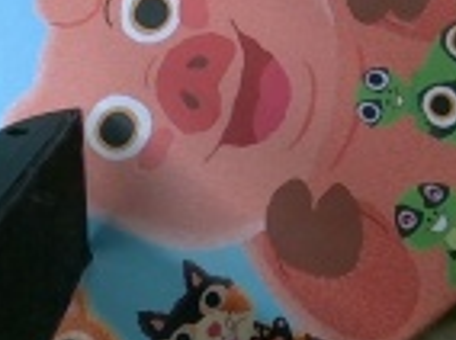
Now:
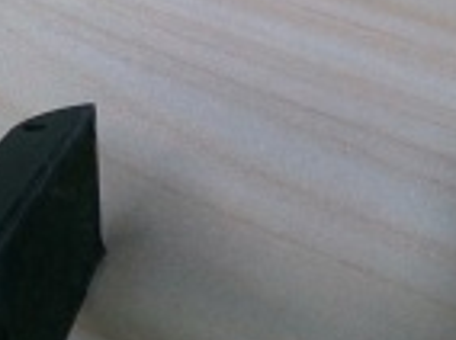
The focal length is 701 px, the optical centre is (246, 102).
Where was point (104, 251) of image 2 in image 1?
on the gripper
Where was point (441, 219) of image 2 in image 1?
moved
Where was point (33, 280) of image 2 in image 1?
on the gripper
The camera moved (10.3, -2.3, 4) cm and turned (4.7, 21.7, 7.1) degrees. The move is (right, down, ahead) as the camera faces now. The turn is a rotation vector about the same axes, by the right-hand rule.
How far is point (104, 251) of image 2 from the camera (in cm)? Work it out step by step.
In image 1: it moves with the camera, so can't triangulate
Estimated depth ≈ 10.5 cm
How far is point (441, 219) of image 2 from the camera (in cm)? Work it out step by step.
In image 1: it moved, so can't triangulate
Estimated depth ≈ 10.8 cm
